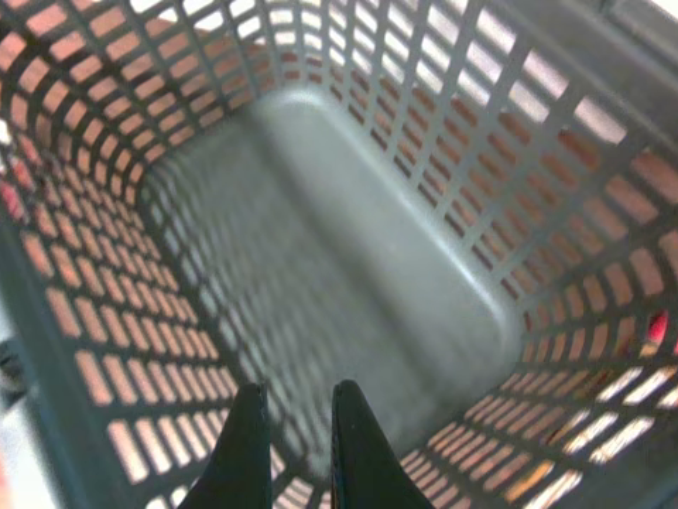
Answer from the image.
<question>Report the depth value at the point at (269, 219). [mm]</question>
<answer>440 millimeters</answer>
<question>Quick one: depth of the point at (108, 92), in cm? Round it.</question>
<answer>37 centimeters</answer>
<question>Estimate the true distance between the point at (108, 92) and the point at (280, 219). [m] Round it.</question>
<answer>0.18 meters</answer>
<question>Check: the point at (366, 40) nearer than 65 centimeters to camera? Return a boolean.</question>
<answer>true</answer>
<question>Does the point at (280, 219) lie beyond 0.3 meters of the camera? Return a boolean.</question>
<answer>true</answer>
